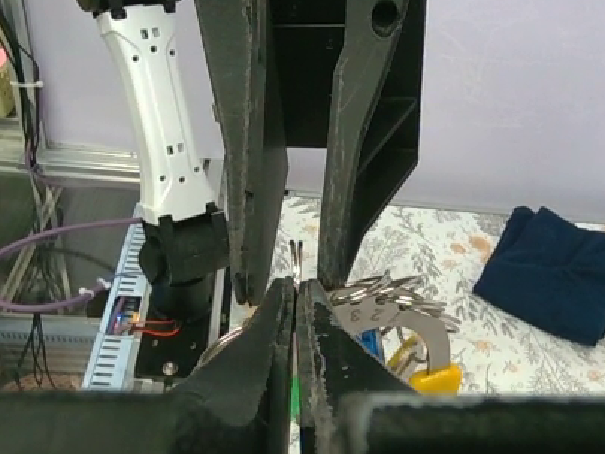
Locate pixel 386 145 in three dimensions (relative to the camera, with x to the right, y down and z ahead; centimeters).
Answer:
(2.9, -2.9, 20.6)

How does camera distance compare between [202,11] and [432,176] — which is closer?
[202,11]

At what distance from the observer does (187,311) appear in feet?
2.095

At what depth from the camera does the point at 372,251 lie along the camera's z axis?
0.793 meters

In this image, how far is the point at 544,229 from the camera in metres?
0.826

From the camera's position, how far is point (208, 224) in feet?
1.883

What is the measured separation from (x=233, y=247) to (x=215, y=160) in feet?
2.375

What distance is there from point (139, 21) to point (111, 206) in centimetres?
37.5

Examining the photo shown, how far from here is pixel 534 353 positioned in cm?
69.2

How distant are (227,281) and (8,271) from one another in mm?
260

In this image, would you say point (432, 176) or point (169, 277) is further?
point (432, 176)

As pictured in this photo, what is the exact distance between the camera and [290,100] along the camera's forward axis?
0.209 metres

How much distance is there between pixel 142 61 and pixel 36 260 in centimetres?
33.1

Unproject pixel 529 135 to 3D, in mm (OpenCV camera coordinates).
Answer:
(347, -141, 890)

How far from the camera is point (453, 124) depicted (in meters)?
0.875

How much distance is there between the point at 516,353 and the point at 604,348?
12.1cm

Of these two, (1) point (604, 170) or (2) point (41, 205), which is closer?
(2) point (41, 205)

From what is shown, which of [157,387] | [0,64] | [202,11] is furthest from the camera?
[0,64]

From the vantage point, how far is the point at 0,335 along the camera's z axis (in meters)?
0.625

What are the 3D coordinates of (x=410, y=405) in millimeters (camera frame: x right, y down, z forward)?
(6, 11, 35)

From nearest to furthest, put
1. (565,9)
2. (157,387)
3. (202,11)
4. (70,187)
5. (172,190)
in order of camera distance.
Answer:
(202,11) → (172,190) → (157,387) → (565,9) → (70,187)

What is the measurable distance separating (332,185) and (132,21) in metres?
0.400

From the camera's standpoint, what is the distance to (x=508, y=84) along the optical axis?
2.742 feet
